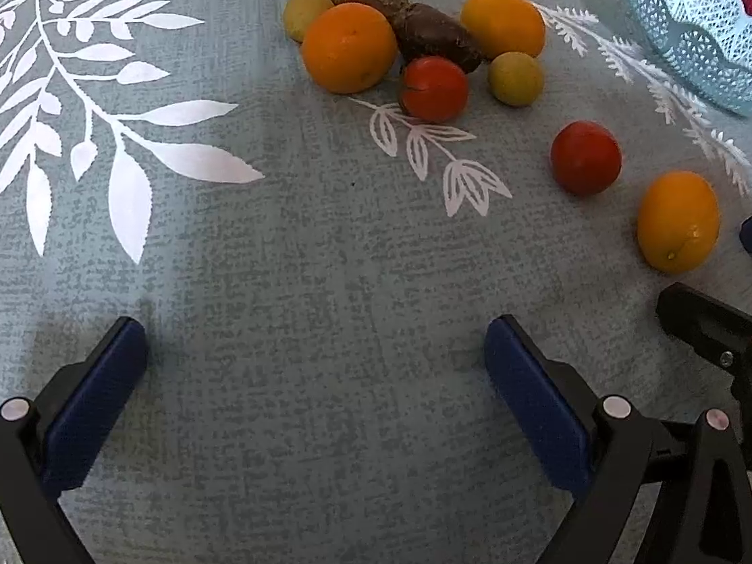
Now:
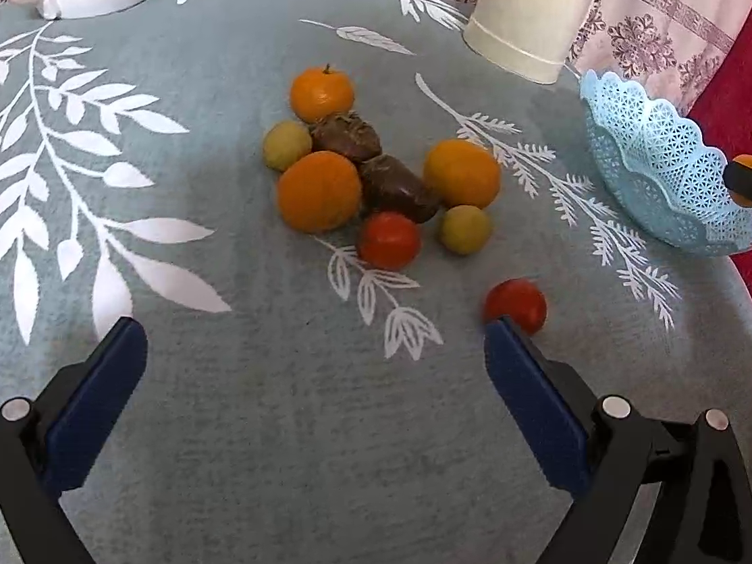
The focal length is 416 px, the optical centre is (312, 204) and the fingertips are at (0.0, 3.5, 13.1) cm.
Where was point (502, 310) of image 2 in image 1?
[572, 159]
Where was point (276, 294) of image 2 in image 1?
[313, 157]
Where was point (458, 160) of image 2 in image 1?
[497, 12]
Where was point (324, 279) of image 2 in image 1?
[366, 137]
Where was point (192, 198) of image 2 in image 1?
[212, 79]
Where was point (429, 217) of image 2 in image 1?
[474, 67]
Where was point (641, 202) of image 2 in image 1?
[695, 59]
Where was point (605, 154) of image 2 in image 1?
[649, 9]
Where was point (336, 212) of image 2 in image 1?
[370, 65]
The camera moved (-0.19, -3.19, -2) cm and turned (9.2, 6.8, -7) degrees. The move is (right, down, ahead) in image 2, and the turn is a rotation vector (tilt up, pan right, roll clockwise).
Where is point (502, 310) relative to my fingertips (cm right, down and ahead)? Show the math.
Same point in image 1: (572, 159)
Lens distortion: too large to triangulate
Depth by eye ≈ 16.4 cm
Right of the camera ≈ 8.3 cm
Down from the camera ≈ 4.6 cm
Offset = (right, down, depth) − fingertips = (8.3, 4.6, 16.4) − (0.0, 3.5, 13.1) = (8.3, 1.1, 3.3) cm
Between the fingers? no
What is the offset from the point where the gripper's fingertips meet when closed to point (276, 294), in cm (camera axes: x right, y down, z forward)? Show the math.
Same point in image 1: (313, 157)
Lens distortion: small
With the camera's turn undone = (313, 157) rotated by (-9.2, -6.8, 7) degrees = (265, 221)
Shift in y = 221 − 294 = -73 px
Pixels from centre = 221 − 204 = 17 px
Depth = (focal length × move down − pixels from centre × move ahead) ÷ shift = (416 × (-3.19) − 17 × (-2)) ÷ (-73) = (-1327.04 − (-34)) ÷ (-73) = -1293.04 ÷ (-73) = 17.7 cm
Right of the camera = (x − centre x) × depth ÷ focal length = (276 − 312) × 17.7 ÷ 416 = -1.5 cm
Down from the camera = (y − centre y) × depth ÷ focal length = (294 − 204) × 17.7 ÷ 416 = 3.8 cm
Offset = (right, down, depth) − fingertips = (-1.5, 3.8, 17.7) − (0.0, 3.5, 13.1) = (-1.5, 0.3, 4.6) cm
Between the fingers? no
